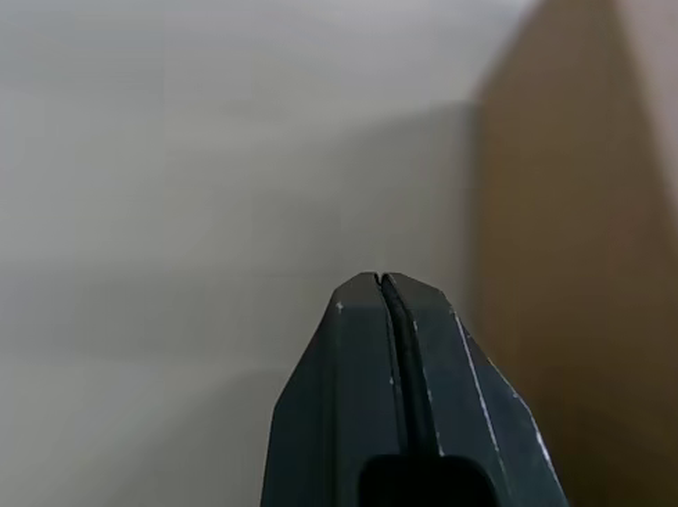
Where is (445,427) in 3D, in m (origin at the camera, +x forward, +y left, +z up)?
(0.058, -0.011, -0.019)

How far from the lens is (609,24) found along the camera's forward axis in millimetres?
104

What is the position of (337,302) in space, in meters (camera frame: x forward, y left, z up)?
(0.071, 0.000, -0.006)

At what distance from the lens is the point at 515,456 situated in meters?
0.06

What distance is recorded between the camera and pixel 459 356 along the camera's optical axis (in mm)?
66

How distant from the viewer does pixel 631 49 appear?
0.315 ft

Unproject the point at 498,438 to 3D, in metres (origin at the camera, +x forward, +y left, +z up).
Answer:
(0.059, -0.017, -0.020)

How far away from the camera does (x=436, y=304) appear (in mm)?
74

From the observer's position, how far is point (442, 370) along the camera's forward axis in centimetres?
6.4

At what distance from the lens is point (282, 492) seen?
0.06m

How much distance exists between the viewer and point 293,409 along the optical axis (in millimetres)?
63

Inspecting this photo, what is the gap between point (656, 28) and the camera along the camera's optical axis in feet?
0.33
